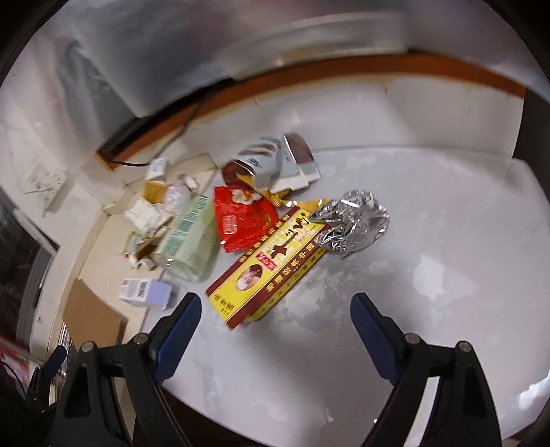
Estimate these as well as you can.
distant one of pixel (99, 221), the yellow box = Pixel (99, 221).
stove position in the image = Not visible.
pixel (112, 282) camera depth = 0.354 m.
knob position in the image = Not in the image.
